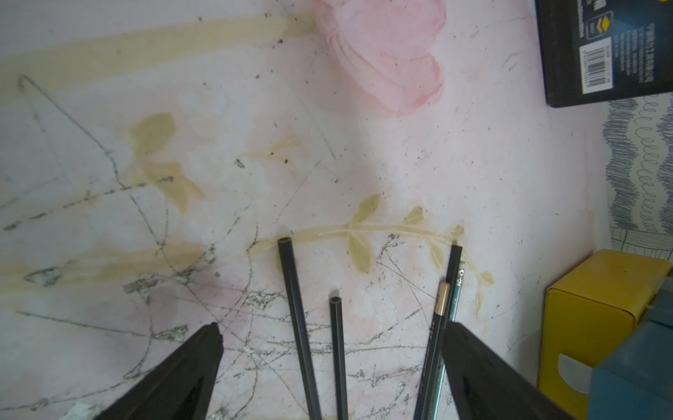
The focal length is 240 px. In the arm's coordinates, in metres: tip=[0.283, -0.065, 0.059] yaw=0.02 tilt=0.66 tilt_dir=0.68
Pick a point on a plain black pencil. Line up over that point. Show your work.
Plain black pencil: at (335, 301)
Spot straight below the gripper: (295, 299)
Error right in the picture ~ 0.027 m
Error up in the picture ~ -0.009 m
Picture right, in the arm's axes = (cos(yaw), sin(yaw)) = (cos(0.02), sin(0.02)) = (1.000, 0.020)
Picture up, in the arm's axes = (-sin(yaw), cos(yaw)) = (-0.020, 1.000)
Move = error right * picture right + error up * picture up = 0.027 * (1.000, 0.020) + (-0.009) * (-0.020, 1.000) = (0.027, -0.008) m
Goal = tip + move = (0.283, -0.065) + (0.027, -0.008) = (0.310, -0.073) m
Distance to move = sqrt(0.027**2 + (-0.008)**2) = 0.028 m
Lined up to begin with (within 0.02 m)? 0.028 >= 0.02, so no
